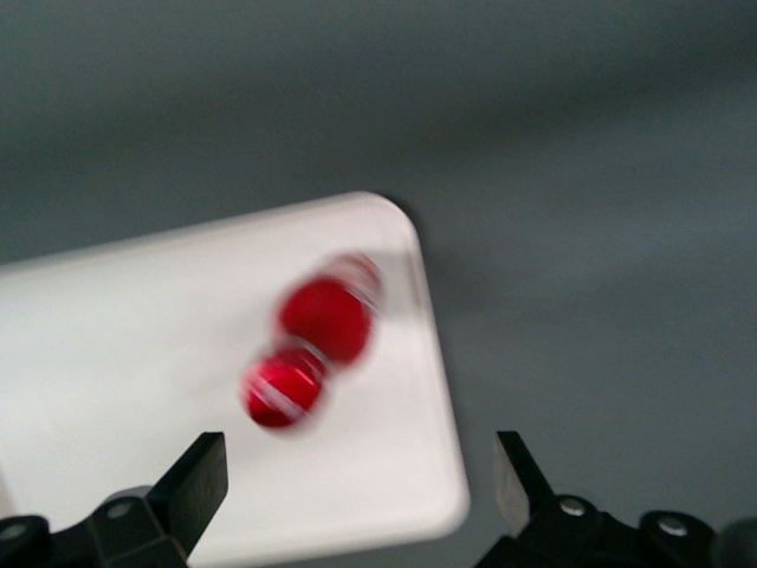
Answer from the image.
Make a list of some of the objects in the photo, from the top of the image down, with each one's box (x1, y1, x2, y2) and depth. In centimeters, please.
white tray: [0, 193, 468, 567], 32.9 cm
red bottle: [240, 254, 381, 427], 20.3 cm

